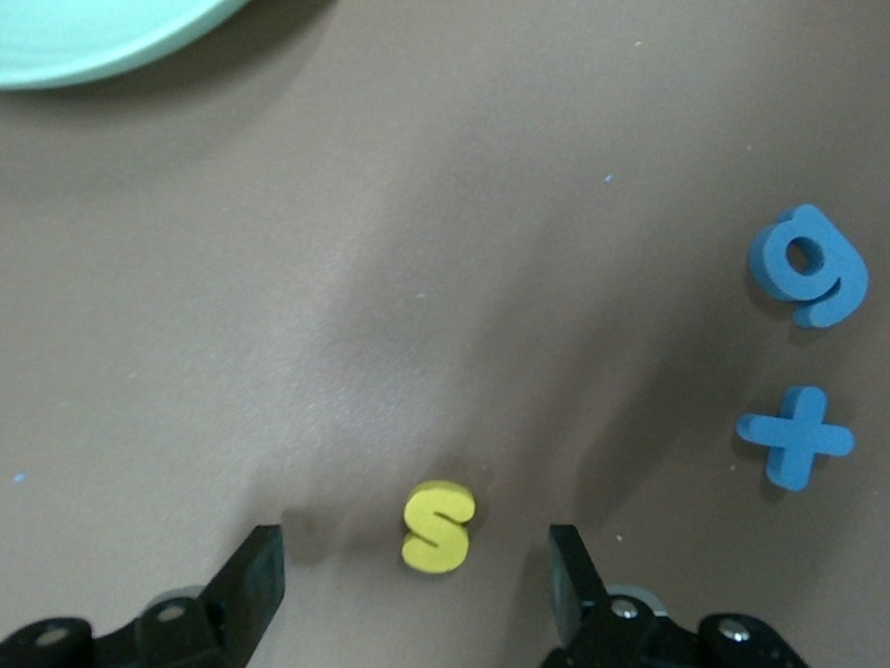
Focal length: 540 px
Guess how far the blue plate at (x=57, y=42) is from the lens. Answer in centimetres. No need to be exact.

15 cm

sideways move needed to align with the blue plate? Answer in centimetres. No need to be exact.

Left 10 cm

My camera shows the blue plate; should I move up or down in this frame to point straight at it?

Up

